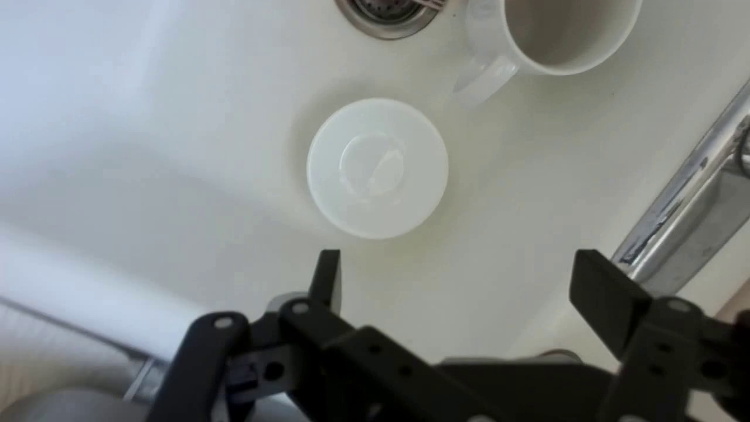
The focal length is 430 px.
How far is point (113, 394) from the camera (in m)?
0.251
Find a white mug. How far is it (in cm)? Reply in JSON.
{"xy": [540, 37], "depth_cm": 41.6}
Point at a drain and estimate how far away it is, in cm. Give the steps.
Location: (389, 19)
Edges: (347, 19), (432, 19)
Size in the image = 432 - 347 = 85 px
True size ~ 8.0 cm
Depth = focal length * true size / size in the image = 430 * 8.0 / 85 = 40.5 cm
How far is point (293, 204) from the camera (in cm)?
45.0
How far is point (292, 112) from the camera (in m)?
0.421
